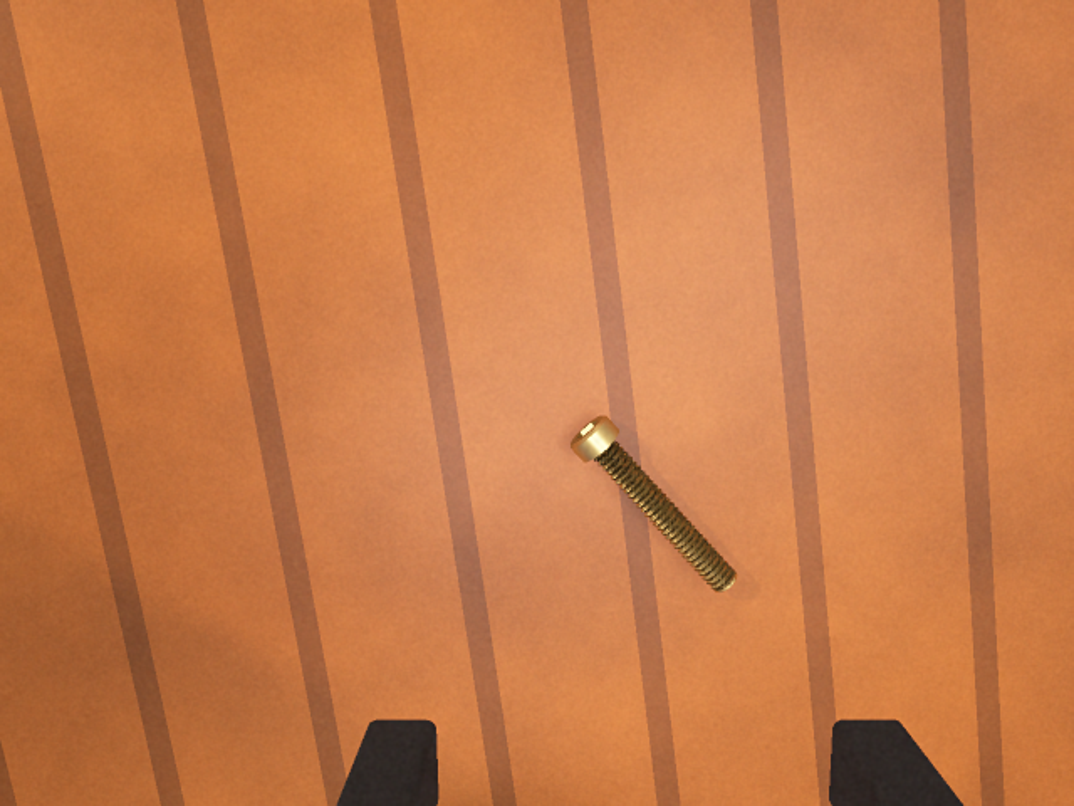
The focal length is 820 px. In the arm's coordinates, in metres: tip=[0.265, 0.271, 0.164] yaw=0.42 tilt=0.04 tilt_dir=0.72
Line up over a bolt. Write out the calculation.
Bolt: at (651, 501)
Spot straight below the gripper: (576, 512)
Gap right in the image ≈ 0.020 m
Gap up in the image ≈ 0.005 m
Image right, in the arm's axes = (cos(yaw), sin(yaw)) = (cos(0.42), sin(0.42)) = (0.913, 0.408)
Image up, in the arm's axes = (-sin(yaw), cos(yaw)) = (-0.408, 0.913)
Move = gap right × image right + gap up × image up = 0.020 × (0.913, 0.408) + 0.005 × (-0.408, 0.913) = (0.016, 0.013) m
Target = tip + move = (0.265, 0.271) + (0.016, 0.013) = (0.281, 0.284) m
Distance to move = √(0.016² + 0.013²) = 0.021 m
Lined up before moving (within 0.02 m)? 0.021 ≥ 0.02, so no
